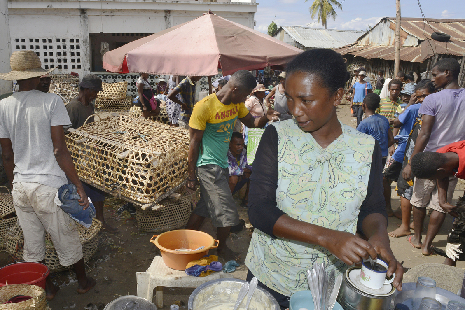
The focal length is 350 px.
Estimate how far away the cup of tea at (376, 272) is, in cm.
132.1
